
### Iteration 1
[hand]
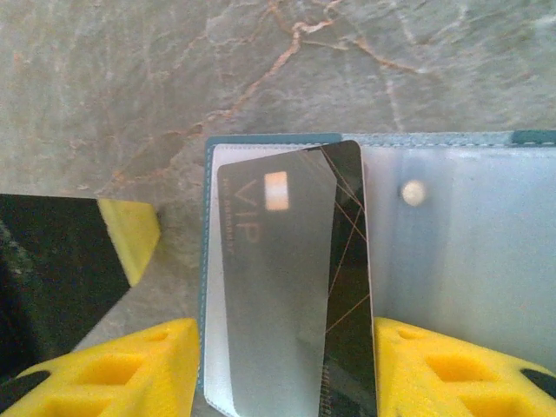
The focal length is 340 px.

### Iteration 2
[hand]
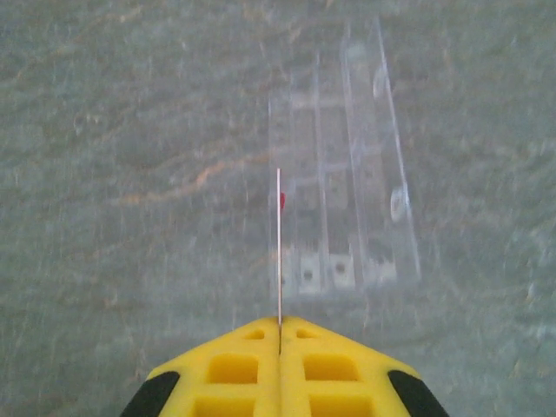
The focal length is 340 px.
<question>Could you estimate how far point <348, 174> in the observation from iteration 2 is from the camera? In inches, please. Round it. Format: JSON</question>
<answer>{"estimate_in": 12}</answer>
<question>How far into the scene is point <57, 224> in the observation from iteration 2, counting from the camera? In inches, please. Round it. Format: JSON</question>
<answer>{"estimate_in": 14}</answer>
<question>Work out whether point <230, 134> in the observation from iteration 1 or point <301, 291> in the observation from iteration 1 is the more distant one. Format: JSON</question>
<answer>{"estimate": "point <230, 134> in the observation from iteration 1"}</answer>
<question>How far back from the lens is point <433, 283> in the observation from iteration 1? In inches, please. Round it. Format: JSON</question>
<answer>{"estimate_in": 3}</answer>
